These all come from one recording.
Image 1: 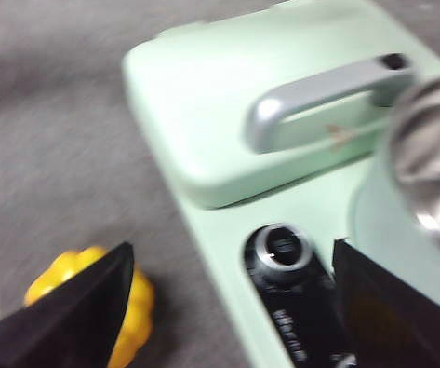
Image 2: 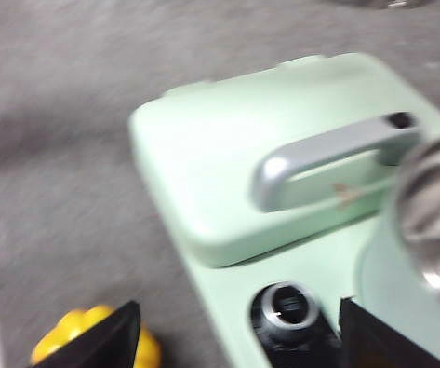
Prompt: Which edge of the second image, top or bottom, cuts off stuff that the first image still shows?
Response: bottom

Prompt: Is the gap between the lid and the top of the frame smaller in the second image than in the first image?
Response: no

